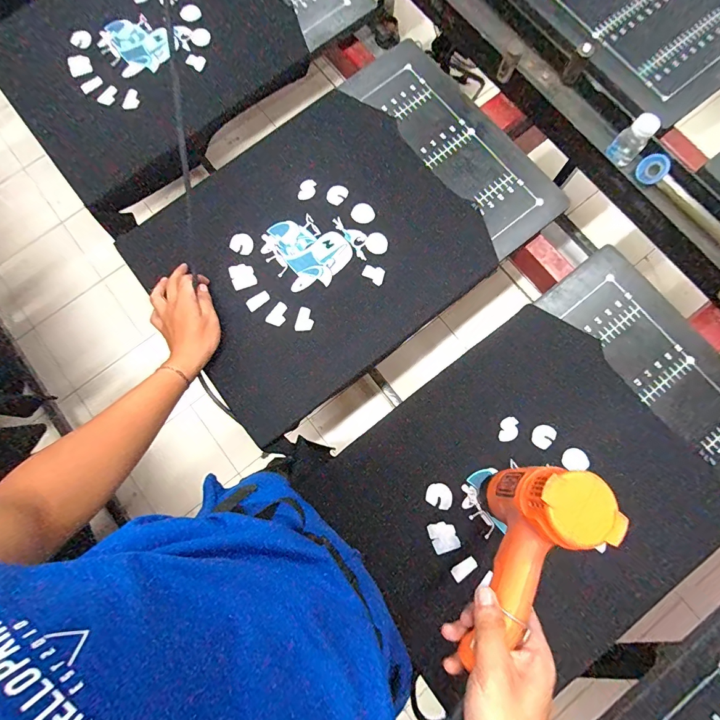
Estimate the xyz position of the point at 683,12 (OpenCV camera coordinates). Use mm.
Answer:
(558, -599, 671)

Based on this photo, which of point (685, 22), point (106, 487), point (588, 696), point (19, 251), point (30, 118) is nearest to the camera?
point (106, 487)

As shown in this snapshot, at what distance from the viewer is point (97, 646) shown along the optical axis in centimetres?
30.6

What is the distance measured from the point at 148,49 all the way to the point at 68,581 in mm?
830

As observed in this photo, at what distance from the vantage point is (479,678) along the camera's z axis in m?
0.288

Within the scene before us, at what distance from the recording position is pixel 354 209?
61.4 cm

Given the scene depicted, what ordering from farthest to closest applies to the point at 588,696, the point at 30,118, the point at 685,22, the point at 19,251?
the point at 19,251 > the point at 685,22 > the point at 30,118 > the point at 588,696

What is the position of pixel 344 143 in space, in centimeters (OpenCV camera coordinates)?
(-2.5, -34.7, 62.5)

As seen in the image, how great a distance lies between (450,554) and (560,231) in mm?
1335

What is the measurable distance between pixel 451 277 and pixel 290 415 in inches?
12.53

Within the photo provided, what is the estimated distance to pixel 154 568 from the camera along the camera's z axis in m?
0.329

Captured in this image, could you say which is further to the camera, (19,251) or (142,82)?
(19,251)

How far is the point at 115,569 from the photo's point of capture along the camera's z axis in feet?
1.039

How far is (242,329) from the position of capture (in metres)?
0.586

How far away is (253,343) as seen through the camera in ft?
1.923

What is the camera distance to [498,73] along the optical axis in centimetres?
62.6

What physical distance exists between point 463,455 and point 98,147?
2.566ft

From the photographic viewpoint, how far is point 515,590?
0.328 metres

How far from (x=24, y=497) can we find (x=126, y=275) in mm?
1482

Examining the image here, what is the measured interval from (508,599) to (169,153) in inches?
35.14

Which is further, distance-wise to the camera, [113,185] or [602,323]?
[113,185]

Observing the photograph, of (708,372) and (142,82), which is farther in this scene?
(142,82)

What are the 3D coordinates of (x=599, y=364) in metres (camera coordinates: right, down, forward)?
(0.347, 0.007, 0.564)
